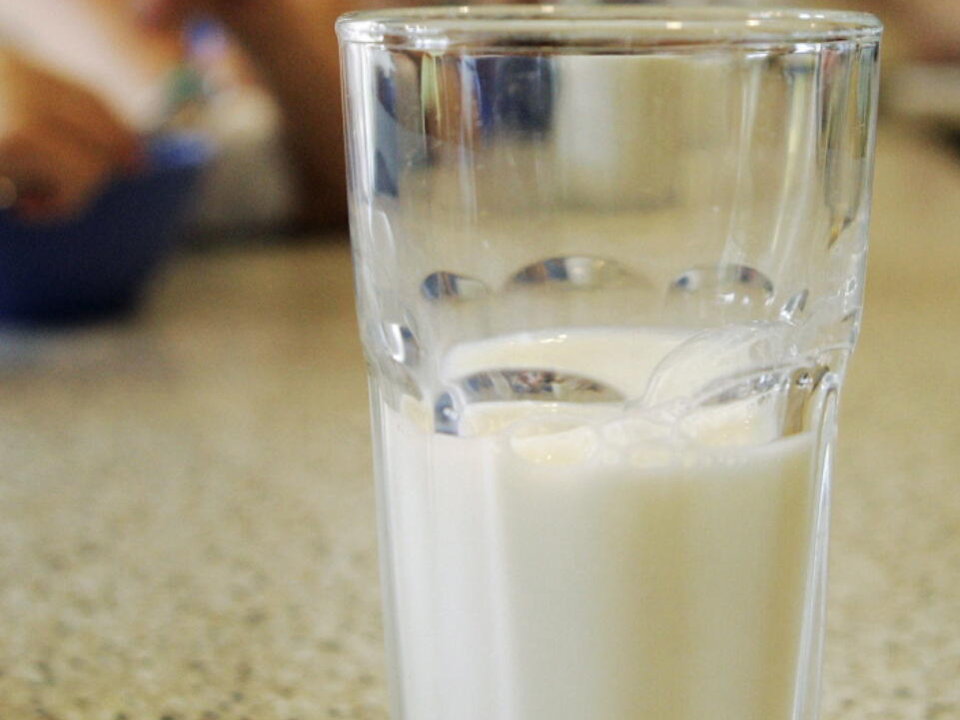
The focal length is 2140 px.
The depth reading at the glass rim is 30.6 centimetres.
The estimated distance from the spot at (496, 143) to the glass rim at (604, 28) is 2.4 centimetres.
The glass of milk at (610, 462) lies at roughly 31.9 centimetres from the camera.
